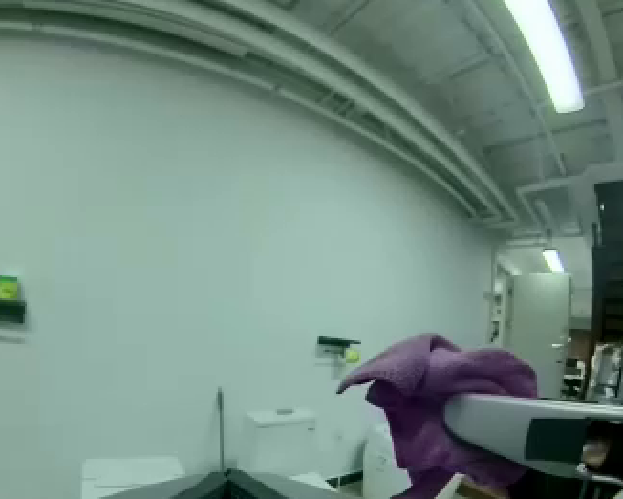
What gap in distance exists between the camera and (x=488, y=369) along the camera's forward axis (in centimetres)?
15.5

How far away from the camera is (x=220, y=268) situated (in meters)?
1.46

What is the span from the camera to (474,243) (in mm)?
3655

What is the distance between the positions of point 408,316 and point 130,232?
86.03 inches

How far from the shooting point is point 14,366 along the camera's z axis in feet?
2.40

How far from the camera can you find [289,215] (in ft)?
5.92

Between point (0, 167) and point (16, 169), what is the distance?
0.250 feet

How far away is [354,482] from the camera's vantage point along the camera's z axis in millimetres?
1846

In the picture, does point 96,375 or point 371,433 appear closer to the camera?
point 96,375

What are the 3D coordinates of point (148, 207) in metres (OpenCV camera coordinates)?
(-0.757, -0.236, 1.270)

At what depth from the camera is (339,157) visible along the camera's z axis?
2.19m

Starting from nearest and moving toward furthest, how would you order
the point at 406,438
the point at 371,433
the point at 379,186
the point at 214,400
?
the point at 406,438 → the point at 214,400 → the point at 371,433 → the point at 379,186

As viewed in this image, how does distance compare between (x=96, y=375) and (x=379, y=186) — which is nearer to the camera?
(x=96, y=375)

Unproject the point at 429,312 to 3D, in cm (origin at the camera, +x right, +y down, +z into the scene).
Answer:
(110.4, 53.8, 272.2)

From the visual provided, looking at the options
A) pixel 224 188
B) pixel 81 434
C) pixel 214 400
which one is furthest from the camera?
pixel 224 188

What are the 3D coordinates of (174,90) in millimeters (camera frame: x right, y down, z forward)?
(-683, -920, 1472)

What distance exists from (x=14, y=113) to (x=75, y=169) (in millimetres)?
447

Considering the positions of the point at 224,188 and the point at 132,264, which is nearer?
the point at 132,264

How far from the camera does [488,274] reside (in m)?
3.89

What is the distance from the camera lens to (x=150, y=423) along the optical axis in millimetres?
1066

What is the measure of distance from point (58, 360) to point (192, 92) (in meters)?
1.58

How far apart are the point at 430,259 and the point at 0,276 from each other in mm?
3126

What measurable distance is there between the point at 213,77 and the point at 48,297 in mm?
1530
